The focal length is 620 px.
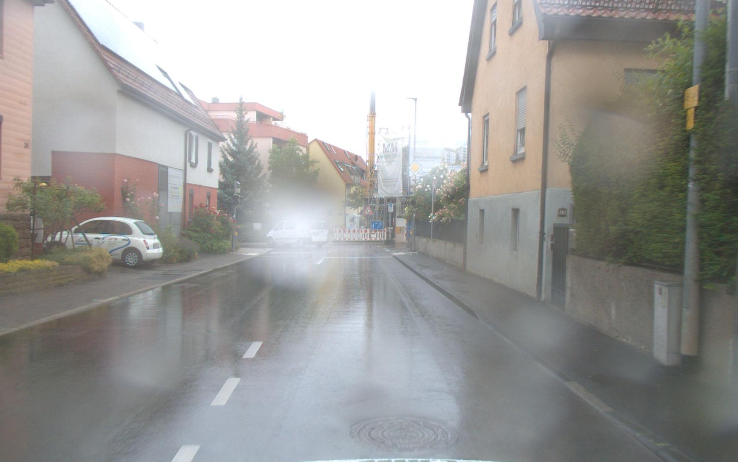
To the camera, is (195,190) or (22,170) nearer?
(22,170)

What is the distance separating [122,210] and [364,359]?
1856cm

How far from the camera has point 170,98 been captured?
96.4ft

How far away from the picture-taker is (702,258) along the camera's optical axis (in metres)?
6.24

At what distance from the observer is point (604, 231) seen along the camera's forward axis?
8947 millimetres

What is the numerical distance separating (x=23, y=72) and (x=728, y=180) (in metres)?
16.3

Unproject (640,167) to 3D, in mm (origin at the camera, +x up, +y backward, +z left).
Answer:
(719, -7397, -3235)

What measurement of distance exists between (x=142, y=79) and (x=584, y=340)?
23216 mm

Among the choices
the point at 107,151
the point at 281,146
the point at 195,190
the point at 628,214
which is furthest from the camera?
the point at 281,146

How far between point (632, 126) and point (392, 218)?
43.0 metres

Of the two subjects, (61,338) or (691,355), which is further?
(61,338)

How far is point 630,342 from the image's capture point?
25.7 feet

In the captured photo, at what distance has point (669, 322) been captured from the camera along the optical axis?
6.72m

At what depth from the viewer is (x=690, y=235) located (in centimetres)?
638

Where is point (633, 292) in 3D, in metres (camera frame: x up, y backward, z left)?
(-0.74, -7.90, -3.37)

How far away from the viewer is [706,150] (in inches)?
239

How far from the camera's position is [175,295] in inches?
917

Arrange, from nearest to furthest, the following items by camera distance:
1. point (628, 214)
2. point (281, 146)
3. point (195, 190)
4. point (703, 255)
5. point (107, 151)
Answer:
point (703, 255), point (628, 214), point (107, 151), point (195, 190), point (281, 146)

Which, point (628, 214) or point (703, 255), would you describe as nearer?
point (703, 255)

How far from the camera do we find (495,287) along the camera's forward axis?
14.2m

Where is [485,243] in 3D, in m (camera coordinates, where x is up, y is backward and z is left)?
(-0.33, -17.17, -3.20)

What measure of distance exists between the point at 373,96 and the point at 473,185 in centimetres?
4084

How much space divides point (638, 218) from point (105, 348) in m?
20.1
